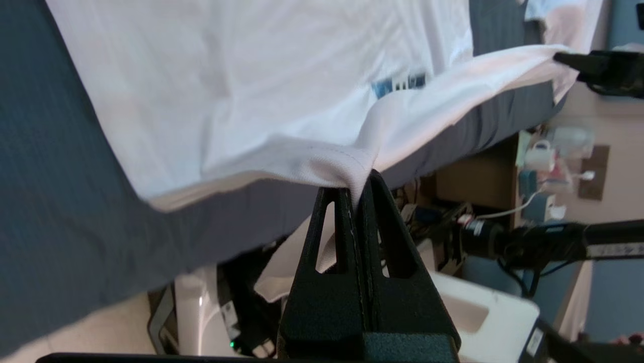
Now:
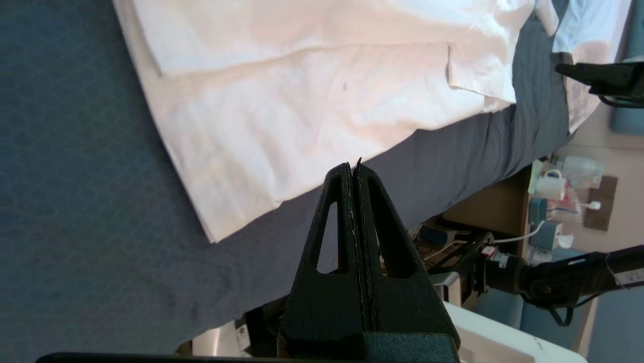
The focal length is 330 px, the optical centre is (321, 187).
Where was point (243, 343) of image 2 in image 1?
[230, 319]
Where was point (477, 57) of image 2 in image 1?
[425, 22]
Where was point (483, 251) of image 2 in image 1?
[459, 220]
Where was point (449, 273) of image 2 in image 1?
[422, 240]
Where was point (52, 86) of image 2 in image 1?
out of view
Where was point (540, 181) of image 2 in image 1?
[528, 153]
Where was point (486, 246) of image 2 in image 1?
[462, 215]
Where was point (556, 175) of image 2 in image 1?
[545, 147]
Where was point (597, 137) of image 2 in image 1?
[586, 106]
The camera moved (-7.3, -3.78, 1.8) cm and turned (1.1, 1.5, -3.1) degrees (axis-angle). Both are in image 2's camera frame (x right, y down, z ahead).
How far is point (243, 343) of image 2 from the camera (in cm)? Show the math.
In image 1: (230, 319)
Lens distortion: small
Without the rotation = (230, 319) rotated by (-1.1, -1.5, 3.1) degrees = (213, 322)
Shift in x = 213 - 243 = -30 px
Pixels from centre = 213 - 321 = -108 px
Depth = (focal length * move right - pixels from centre * move ahead) / shift = (330 * (-7.3) - (-108) * 1.8) / (-30) = (-2409 - (-194.4)) / (-30) = -2214.6 / (-30) = 73.8 cm
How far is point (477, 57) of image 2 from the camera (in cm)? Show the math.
In image 1: (425, 22)
Lens distortion: small
Without the rotation = (425, 22) rotated by (-1.1, -1.5, 3.1) degrees = (423, 37)
Shift in x = 423 - 477 = -54 px
Pixels from centre = 423 - 321 = 102 px
Depth = (focal length * move right - pixels from centre * move ahead) / shift = (330 * (-7.3) - 102 * 1.8) / (-54) = (-2409 - 183.6) / (-54) = -2592.6 / (-54) = 48.0 cm
